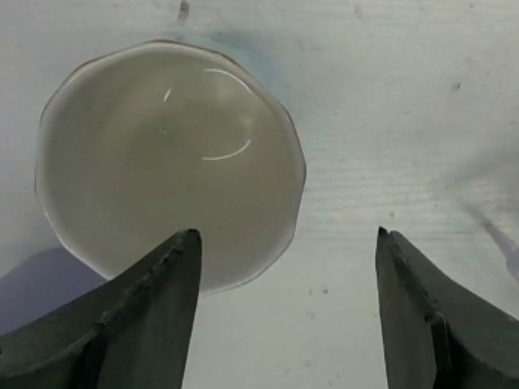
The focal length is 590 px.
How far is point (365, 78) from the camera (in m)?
0.281
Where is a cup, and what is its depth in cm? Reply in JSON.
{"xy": [162, 141], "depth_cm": 27.7}
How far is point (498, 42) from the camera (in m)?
0.279
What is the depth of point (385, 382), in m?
0.331
